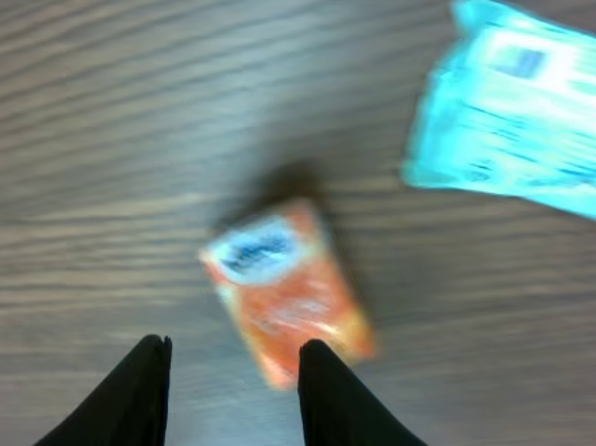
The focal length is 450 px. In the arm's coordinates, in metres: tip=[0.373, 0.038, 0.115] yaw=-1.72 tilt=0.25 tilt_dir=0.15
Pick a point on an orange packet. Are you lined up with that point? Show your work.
Orange packet: at (286, 296)
Where the gripper would land: (256, 236)
Error right in the image: about 0.014 m
Error up in the image: about -0.026 m
Image right, in the arm's axes = (cos(yaw), sin(yaw)) = (cos(-1.72), sin(-1.72)) = (-0.149, -0.989)
Image up, in the arm's axes = (-sin(yaw), cos(yaw)) = (0.989, -0.149)
Move = error right * image right + error up * image up = 0.014 * (-0.149, -0.989) + (-0.026) * (0.989, -0.149) = (-0.028, -0.010) m
Goal = tip + move = (0.373, 0.038) + (-0.028, -0.010) = (0.345, 0.028) m
Distance to move = sqrt((-0.028)^2 + (-0.010)^2) = 0.030 m
Lined up (within 0.02 m)? 0.030 >= 0.02, so no
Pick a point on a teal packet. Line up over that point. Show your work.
Teal packet: at (549, 124)
Where the gripper would land: (256, 236)
Error right in the image: about 0.114 m
Error up in the image: about 0.048 m
Image right, in the arm's axes = (cos(yaw), sin(yaw)) = (cos(-1.72), sin(-1.72)) = (-0.149, -0.989)
Image up, in the arm's axes = (-sin(yaw), cos(yaw)) = (0.989, -0.149)
Move = error right * image right + error up * image up = 0.114 * (-0.149, -0.989) + 0.048 * (0.989, -0.149) = (0.030, -0.120) m
Goal = tip + move = (0.373, 0.038) + (0.030, -0.120) = (0.403, -0.082) m
Distance to move = sqrt(0.030^2 + (-0.120)^2) = 0.124 m
Already lined up (within 0.02 m)? 0.124 >= 0.02, so no
